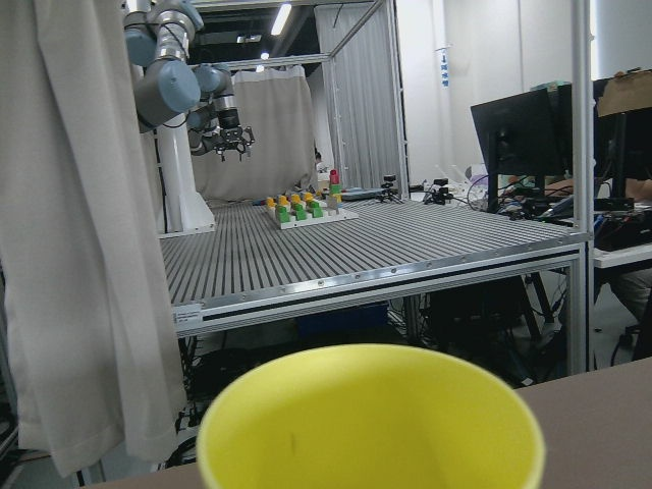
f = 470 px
(1) distance camera the white curtain at (71, 224)
Solution: 0.816 meters
(2) Find the ribbed metal table. Give the pixel, then the depth in metres.
Solution: (336, 256), 1.175 meters
(3) How far away does the spot at (25, 37) sit from the point where this was shot?
Solution: 0.769 meters
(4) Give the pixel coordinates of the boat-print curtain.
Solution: I don't see a boat-print curtain.
